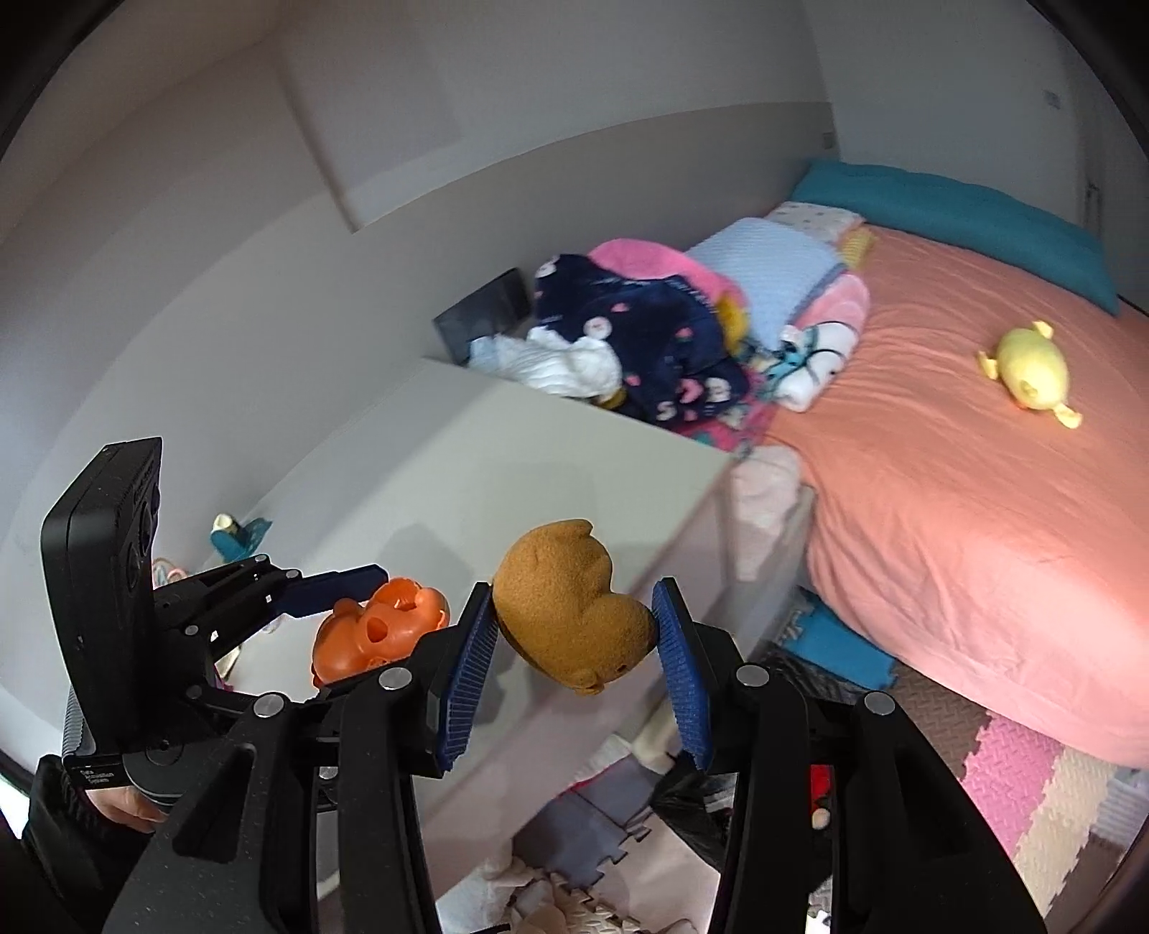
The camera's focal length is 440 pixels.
I'm about to grab the plush toy seen at (584, 634). How wide is it?

30 millimetres.

how far apart the orange toy seen at (377, 634) and the plush toy seen at (584, 634)

100 millimetres.

What length does the plush toy seen at (584, 634) have?

44 millimetres.

Please tell me the depth of the plush toy seen at (584, 634) as seen from the camera.

101 millimetres.

